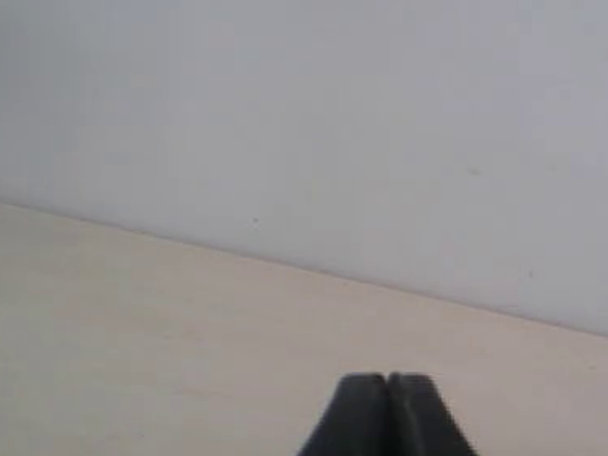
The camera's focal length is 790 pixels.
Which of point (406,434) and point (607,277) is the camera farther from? point (607,277)
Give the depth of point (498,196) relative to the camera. approx. 66cm
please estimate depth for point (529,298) approx. 70cm
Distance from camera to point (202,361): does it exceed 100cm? no
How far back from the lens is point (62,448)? approx. 44cm
